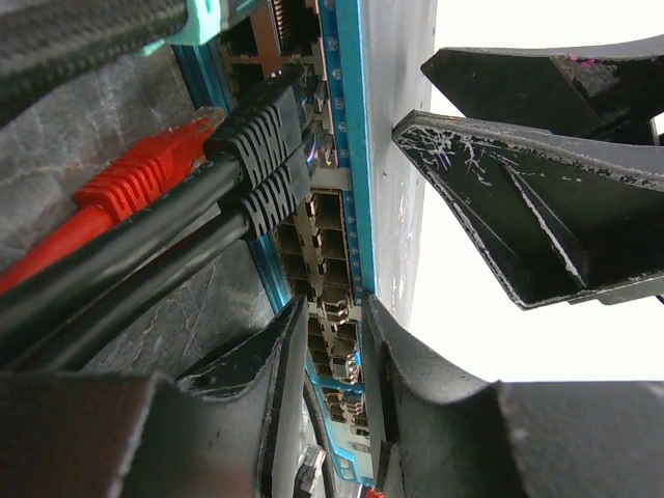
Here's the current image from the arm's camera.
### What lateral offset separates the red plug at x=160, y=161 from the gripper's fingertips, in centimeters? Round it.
left: 3

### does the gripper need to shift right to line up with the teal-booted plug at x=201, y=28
No.

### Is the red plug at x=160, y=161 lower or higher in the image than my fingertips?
Higher.

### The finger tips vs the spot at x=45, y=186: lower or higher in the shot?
Lower.

